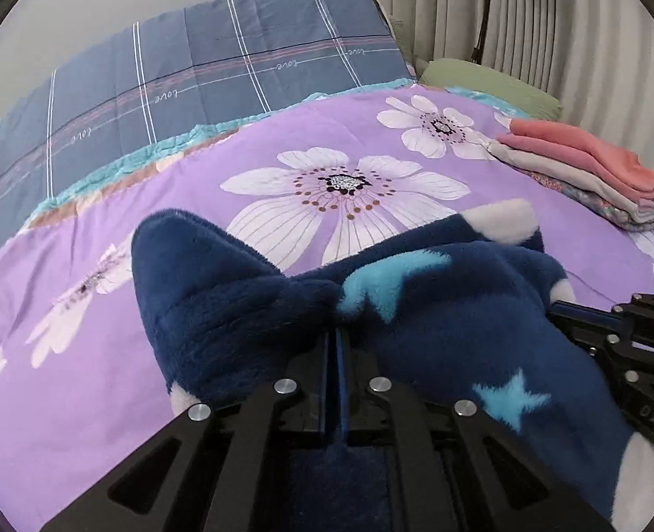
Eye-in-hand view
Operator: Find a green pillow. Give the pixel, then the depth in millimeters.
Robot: (487, 83), 634mm
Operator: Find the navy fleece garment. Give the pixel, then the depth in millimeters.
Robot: (443, 323), 103mm
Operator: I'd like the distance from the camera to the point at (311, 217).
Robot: Around 202mm
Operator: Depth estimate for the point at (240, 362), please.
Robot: Around 89mm
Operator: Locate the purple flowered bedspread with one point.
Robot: (252, 154)
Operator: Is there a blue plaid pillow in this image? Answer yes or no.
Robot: Yes
